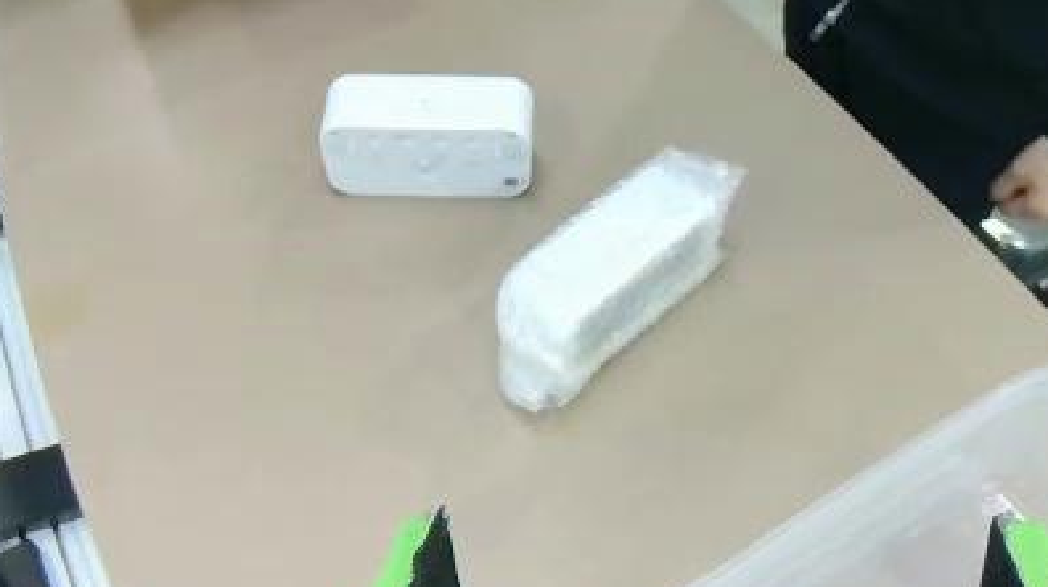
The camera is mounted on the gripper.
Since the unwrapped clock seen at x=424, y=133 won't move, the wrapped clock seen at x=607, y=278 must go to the left in the image to meet it.
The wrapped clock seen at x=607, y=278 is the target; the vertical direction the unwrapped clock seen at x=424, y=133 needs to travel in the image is down.
